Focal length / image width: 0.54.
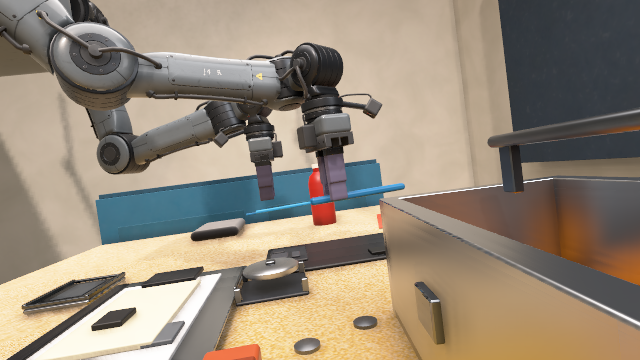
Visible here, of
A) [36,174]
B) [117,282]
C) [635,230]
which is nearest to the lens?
[635,230]

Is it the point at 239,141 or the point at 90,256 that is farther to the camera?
the point at 239,141

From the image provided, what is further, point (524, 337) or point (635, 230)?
point (635, 230)

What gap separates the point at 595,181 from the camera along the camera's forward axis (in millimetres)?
345

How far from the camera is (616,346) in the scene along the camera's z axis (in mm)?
87

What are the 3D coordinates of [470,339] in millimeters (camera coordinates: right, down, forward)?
(79, 84, 185)

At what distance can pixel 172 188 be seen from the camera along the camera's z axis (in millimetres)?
1441

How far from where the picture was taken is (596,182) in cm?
34.4

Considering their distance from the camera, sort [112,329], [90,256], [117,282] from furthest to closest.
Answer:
[90,256] → [117,282] → [112,329]

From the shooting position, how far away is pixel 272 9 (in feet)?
9.45

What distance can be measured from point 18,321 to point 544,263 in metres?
0.76

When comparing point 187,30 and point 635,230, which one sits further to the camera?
point 187,30

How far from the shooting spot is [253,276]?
535 millimetres

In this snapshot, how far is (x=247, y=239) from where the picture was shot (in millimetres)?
1081

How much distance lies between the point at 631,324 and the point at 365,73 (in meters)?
3.05

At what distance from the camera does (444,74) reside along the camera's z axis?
3045 mm

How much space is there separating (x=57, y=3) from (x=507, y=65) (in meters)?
2.40

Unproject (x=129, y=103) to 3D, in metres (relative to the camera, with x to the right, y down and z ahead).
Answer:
(-1.502, -0.603, 2.773)

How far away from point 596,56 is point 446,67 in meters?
1.49

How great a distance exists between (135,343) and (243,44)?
9.277 feet

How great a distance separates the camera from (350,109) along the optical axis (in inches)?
116.62

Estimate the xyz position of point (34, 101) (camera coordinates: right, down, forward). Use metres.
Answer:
(-2.190, -0.602, 2.699)

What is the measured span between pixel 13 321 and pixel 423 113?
2.93m
